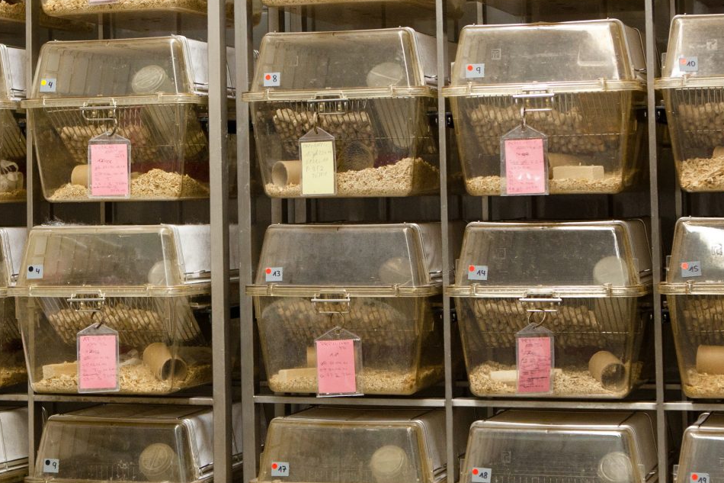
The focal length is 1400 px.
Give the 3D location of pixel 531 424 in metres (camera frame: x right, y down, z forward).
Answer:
(0.37, 0.40, 3.11)

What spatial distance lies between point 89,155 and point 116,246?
0.23 m

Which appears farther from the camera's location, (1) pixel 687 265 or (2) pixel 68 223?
(2) pixel 68 223

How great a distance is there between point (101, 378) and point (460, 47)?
1.10 meters

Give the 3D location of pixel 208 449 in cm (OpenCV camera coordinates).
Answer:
(-37, 50, 331)

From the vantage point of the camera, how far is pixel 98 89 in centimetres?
331

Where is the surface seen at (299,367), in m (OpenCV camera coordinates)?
(-0.14, 0.29, 3.20)

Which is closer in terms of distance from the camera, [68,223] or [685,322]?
[685,322]

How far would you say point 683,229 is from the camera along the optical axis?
3066mm

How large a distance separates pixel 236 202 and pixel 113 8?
571 millimetres

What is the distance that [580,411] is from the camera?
127 inches

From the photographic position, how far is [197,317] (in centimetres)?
327

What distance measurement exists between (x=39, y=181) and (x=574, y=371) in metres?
1.41

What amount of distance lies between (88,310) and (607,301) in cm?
118

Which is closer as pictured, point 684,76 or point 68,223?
point 684,76

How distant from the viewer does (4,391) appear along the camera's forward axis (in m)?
3.44

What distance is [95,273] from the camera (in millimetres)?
3231

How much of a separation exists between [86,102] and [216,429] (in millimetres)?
826

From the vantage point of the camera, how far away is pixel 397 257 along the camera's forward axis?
3.15 m

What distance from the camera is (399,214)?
368 cm

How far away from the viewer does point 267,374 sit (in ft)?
10.8
